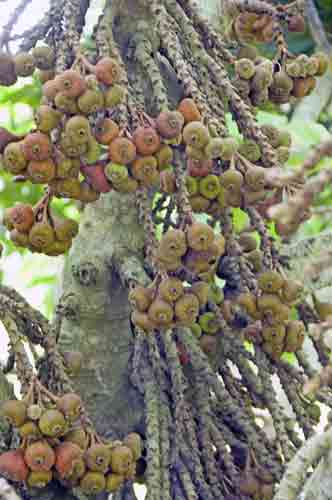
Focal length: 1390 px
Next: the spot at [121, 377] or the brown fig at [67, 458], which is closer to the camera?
The brown fig at [67, 458] is closest.
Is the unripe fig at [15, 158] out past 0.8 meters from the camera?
yes
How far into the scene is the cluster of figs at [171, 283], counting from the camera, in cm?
It's about 141.9 centimeters away.
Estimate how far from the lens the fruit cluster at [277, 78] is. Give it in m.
Roughly 1.620 meters from the viewpoint.
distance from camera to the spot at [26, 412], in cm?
Maybe 140.6 centimeters.
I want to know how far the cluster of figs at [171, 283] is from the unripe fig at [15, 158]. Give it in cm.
That's roughly 20.3 centimeters.
